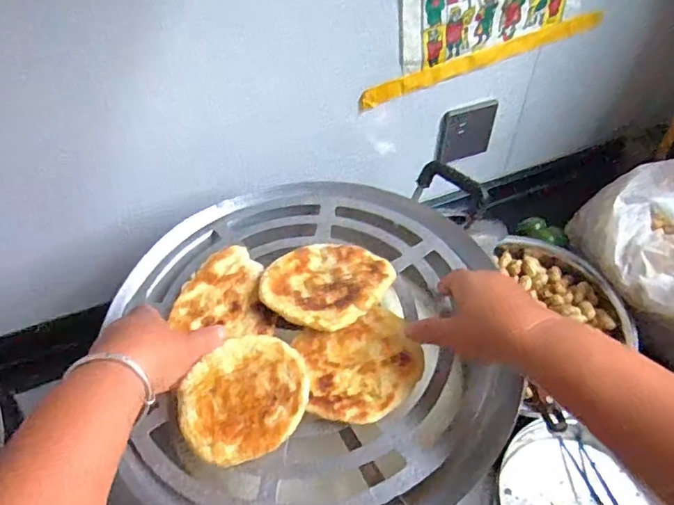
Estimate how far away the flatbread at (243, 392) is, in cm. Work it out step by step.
Edge pixels: (176, 401), (308, 401)
Physical size ≈ 10.6 cm
Size in pixels = 308 - 176 = 132 px
Focal length ≈ 520 px
Depth = focal length * physical size / size in pixels = 520 * 10.6 / 132 = 41.8 cm
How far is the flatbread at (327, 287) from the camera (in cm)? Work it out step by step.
Edge pixels: (259, 281), (390, 286)
Physical size ≈ 12.6 cm
Size in pixels = sqrt((390 - 259)^2 + (286 - 281)^2) = 131 px
Depth = focal length * physical size / size in pixels = 520 * 12.6 / 131 = 50.0 cm
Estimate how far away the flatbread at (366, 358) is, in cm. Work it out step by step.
Edge pixels: (309, 393), (424, 357)
Physical size ≈ 10.2 cm
Size in pixels = sqrt((424 - 309)^2 + (393 - 357)^2) = 121 px
Depth = focal length * physical size / size in pixels = 520 * 10.2 / 121 = 43.8 cm
